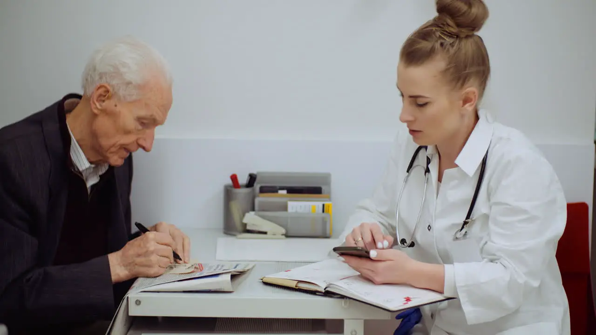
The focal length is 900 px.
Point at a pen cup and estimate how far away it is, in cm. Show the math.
Position in the image: (236, 208)
Opposite edges: (231, 234), (240, 188)
Apparent span = sqrt((240 - 231)^2 + (234 - 188)^2) = 47 px
Physical span: about 11.0 cm
Distance = focal length * physical span / apparent span = 900 * 11.0 / 47 = 210.6 cm
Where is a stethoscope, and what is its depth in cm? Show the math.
Position in the image: (427, 170)
Opposite edges: (395, 230), (487, 156)
Apparent span = sqrt((487 - 395)^2 + (230 - 156)^2) = 118 px
Physical span: about 22.7 cm
Distance = focal length * physical span / apparent span = 900 * 22.7 / 118 = 173.1 cm
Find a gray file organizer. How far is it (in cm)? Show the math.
Position in the image: (281, 202)
Opposite edges: (256, 182), (332, 224)
Apparent span = sqrt((332 - 256)^2 + (224 - 182)^2) = 87 px
Physical span: about 20.1 cm
Distance = focal length * physical span / apparent span = 900 * 20.1 / 87 = 207.9 cm
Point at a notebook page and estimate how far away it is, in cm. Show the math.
Position in the image: (387, 293)
Opposite edges: (329, 287), (446, 299)
Apparent span = sqrt((446 - 329)^2 + (299 - 287)^2) = 118 px
Physical span: about 20.8 cm
Distance = focal length * physical span / apparent span = 900 * 20.8 / 118 = 158.6 cm
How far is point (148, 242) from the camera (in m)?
1.707
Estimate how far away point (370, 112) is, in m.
2.192
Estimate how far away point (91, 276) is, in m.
1.658
